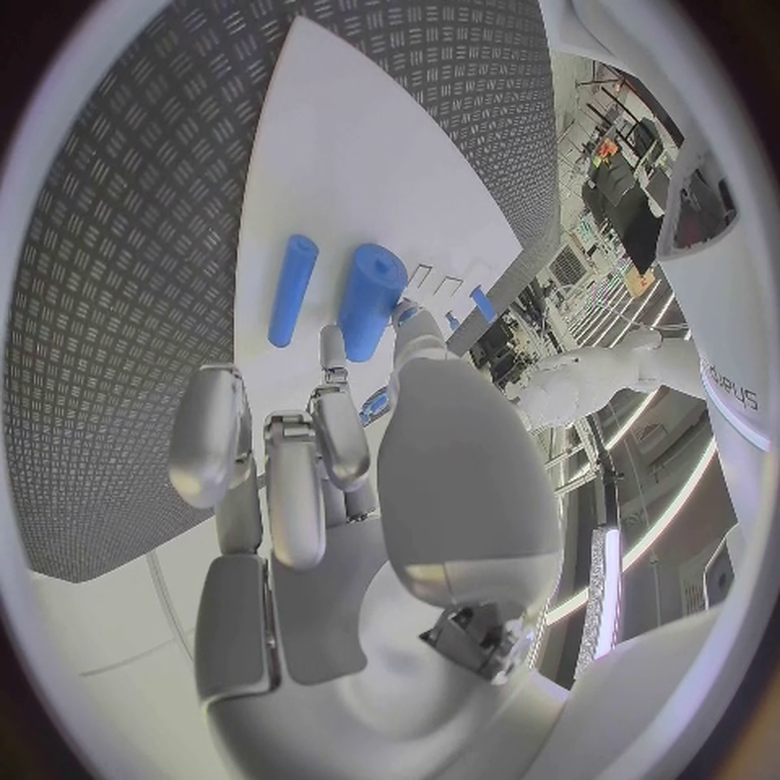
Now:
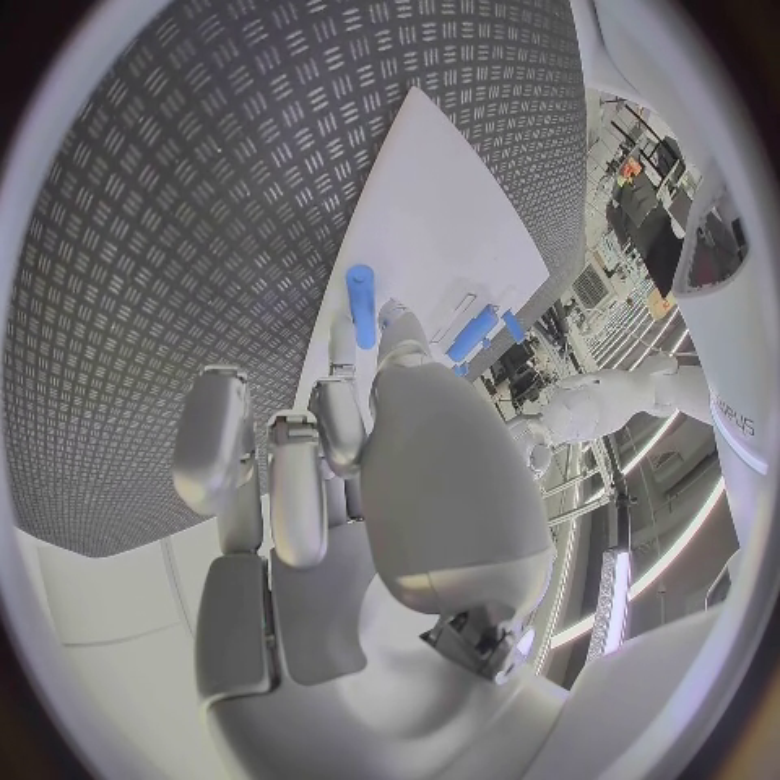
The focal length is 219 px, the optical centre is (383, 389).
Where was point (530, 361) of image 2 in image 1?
[510, 343]
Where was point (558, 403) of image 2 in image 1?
[537, 384]
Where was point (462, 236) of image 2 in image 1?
[420, 211]
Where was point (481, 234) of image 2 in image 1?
[443, 209]
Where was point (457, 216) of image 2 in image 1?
[411, 190]
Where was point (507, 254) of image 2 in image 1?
[475, 231]
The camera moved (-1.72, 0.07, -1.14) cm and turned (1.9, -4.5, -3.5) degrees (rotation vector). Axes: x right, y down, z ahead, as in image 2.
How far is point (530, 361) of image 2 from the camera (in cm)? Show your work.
In image 1: (510, 343)
Lens distortion: too large to triangulate
Estimated depth ≈ 143.0 cm
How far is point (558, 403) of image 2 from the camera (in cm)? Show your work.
In image 1: (537, 384)
Lens distortion: too large to triangulate
Estimated depth ≈ 32.0 cm
